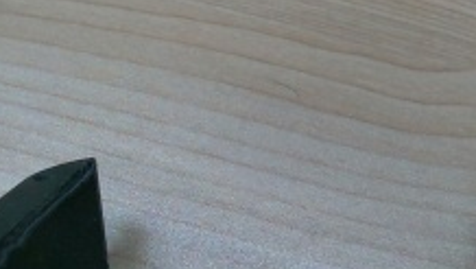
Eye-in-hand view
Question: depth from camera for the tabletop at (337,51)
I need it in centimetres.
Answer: Roughly 12.2 cm.

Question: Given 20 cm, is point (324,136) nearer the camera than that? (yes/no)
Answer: yes

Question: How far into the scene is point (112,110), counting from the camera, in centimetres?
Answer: Roughly 11.8 cm from the viewpoint.

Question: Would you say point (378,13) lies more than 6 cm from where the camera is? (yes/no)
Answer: yes

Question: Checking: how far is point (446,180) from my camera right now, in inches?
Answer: Around 4.0 in.

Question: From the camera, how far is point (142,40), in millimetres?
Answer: I'd say 128 mm.

